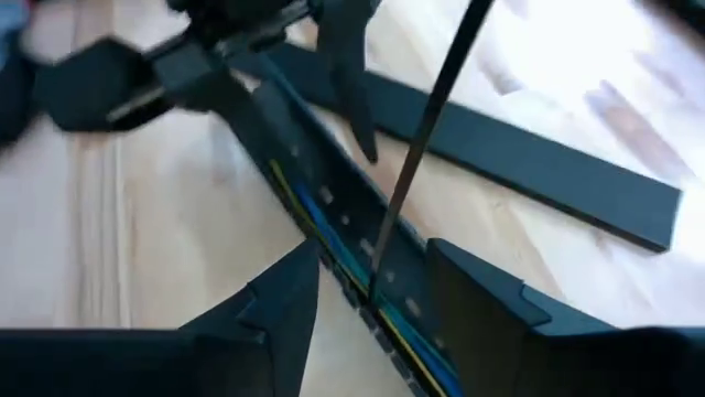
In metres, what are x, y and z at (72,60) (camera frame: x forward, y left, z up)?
(0.150, 0.118, 0.059)

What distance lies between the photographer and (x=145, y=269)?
254mm

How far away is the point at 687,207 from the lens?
246 mm

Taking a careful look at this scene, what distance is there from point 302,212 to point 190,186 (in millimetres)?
100

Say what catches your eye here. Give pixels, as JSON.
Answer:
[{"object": "thin black ziptie", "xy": [424, 121]}]

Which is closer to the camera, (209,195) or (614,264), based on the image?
(614,264)

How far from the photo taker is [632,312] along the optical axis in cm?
22.0

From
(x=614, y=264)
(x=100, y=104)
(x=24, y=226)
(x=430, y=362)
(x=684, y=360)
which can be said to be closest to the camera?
(x=684, y=360)

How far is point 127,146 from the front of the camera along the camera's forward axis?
0.995 ft

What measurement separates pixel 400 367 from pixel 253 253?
12.3 centimetres

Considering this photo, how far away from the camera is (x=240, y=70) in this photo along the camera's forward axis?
31.6cm

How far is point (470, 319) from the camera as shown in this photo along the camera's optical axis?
0.256 ft

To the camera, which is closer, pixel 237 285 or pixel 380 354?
pixel 380 354

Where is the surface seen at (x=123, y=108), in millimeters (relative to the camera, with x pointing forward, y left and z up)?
(170, 109, 43)

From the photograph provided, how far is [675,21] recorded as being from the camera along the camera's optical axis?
1.048ft

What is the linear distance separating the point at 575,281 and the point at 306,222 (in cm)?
18.1

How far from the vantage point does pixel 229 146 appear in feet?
0.969

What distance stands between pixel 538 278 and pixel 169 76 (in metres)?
0.240
